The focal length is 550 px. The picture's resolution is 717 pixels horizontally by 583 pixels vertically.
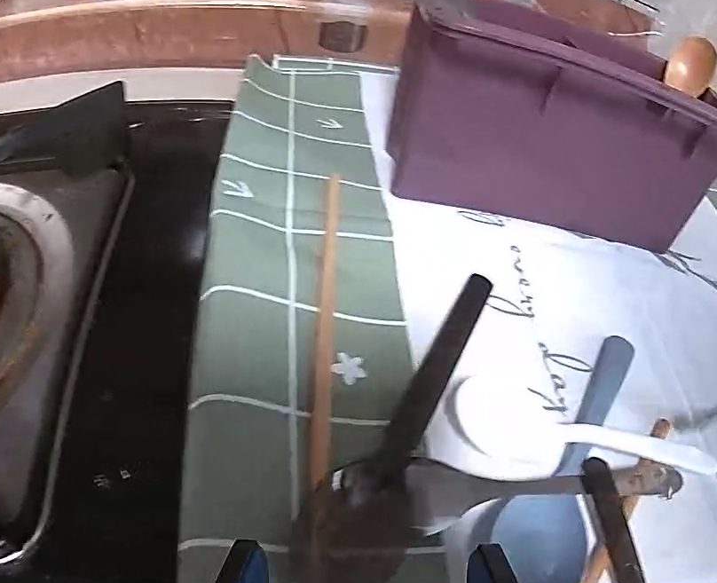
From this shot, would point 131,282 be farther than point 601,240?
No

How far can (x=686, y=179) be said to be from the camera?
10.68 inches

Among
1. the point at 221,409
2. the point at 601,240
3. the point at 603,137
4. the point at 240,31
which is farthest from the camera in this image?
the point at 240,31

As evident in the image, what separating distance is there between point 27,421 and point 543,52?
250 mm

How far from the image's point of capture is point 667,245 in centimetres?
31.0

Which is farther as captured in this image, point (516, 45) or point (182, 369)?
point (516, 45)

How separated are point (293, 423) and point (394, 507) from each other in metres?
0.04

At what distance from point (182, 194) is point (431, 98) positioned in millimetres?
126

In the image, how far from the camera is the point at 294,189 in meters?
0.27

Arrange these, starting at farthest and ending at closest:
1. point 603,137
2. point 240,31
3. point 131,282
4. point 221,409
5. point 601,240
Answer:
point 240,31 → point 601,240 → point 603,137 → point 131,282 → point 221,409

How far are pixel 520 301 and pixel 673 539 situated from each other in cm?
12.7

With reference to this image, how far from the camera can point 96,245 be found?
0.709ft

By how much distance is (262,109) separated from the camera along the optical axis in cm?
32.1

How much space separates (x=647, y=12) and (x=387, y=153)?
27.9 centimetres

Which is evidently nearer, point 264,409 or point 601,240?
point 264,409

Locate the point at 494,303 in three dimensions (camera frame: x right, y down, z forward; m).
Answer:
(0.062, 0.005, 0.245)

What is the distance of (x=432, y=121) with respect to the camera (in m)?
0.26

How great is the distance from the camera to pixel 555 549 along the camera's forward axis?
6.43 inches

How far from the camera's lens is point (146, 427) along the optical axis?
16.7 centimetres

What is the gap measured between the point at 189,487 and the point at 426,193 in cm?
19.6

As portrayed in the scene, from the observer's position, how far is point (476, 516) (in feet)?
0.55

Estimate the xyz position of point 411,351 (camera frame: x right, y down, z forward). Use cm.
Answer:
(2.1, 2.4, 21.5)

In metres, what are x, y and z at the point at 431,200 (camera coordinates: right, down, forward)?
(0.039, -0.050, 0.290)
